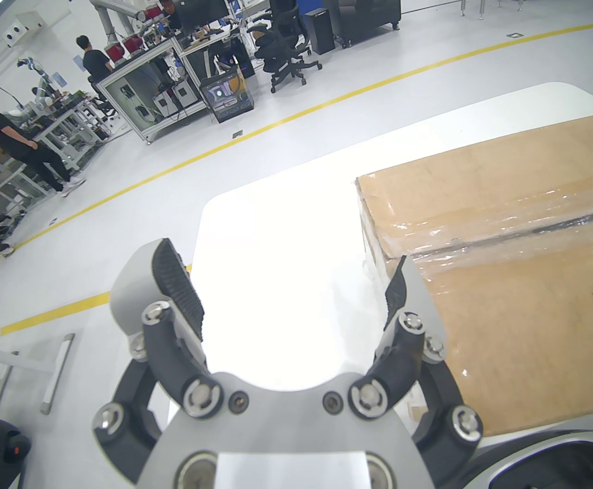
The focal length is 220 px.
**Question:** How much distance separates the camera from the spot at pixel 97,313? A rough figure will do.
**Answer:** 1.4m

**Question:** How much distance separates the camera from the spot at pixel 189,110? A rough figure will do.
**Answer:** 2.8m

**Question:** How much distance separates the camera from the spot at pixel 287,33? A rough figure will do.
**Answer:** 2.3m

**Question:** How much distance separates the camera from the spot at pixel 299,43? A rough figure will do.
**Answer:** 2.7m

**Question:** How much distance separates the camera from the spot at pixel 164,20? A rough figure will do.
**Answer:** 2.4m

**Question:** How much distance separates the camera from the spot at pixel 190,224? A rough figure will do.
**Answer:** 1.7m

